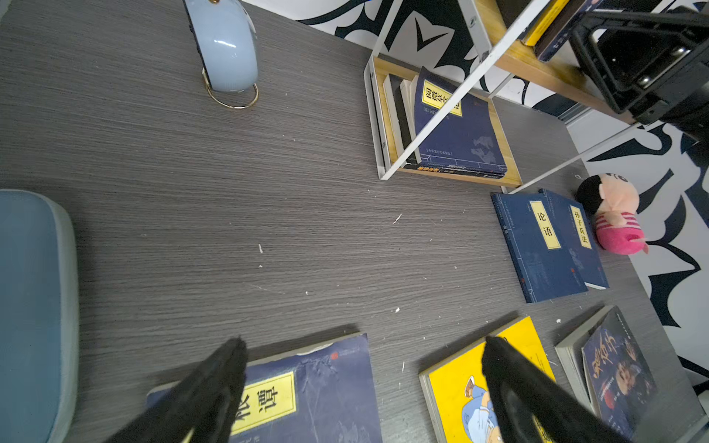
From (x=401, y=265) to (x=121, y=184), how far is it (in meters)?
0.313

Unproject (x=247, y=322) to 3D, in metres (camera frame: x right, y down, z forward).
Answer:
(-0.113, 0.100, 0.239)

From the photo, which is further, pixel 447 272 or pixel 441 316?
pixel 447 272

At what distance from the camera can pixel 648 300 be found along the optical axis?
58.4 cm

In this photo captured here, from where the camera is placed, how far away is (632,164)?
2.210 ft

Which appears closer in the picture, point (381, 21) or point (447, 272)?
point (447, 272)

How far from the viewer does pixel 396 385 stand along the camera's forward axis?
10.92 inches

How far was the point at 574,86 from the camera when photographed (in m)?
0.249

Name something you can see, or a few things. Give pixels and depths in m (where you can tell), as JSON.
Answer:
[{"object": "navy book", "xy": [307, 395], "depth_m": 0.229}, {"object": "light blue case", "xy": [34, 306]}]

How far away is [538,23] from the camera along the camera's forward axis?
21.2 centimetres

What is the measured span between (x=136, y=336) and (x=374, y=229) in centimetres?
25.3

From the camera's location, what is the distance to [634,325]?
51.8 centimetres

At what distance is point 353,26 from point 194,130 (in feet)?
1.180

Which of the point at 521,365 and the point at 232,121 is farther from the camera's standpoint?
the point at 232,121

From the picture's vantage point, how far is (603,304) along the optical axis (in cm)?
49.9

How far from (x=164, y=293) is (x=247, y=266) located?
0.227ft

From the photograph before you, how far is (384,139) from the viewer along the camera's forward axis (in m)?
0.357

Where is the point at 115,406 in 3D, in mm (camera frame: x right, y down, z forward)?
(-186, 136, 185)
